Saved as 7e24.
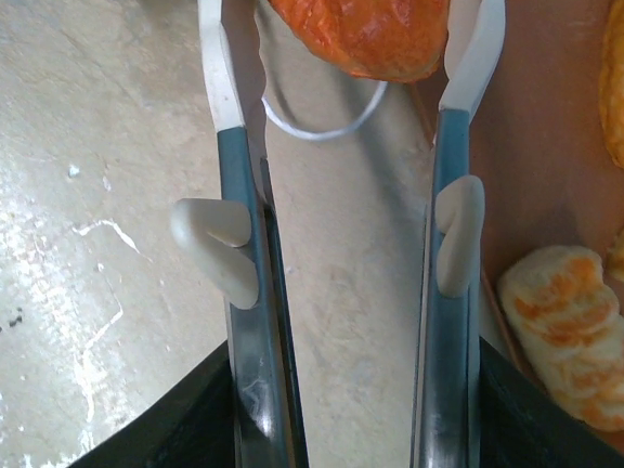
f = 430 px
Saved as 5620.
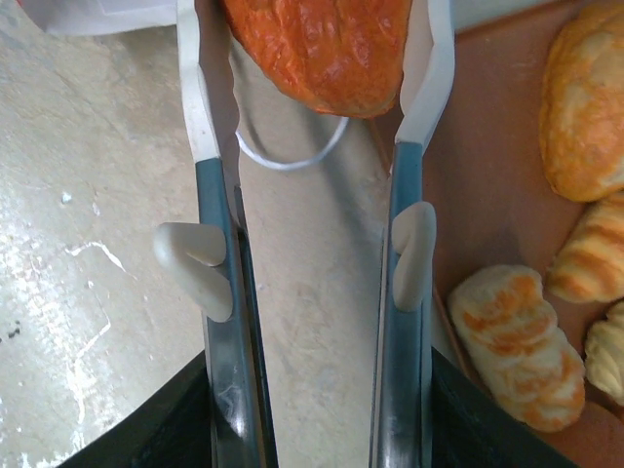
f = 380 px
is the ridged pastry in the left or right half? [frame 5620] right
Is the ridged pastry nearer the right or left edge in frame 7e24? right
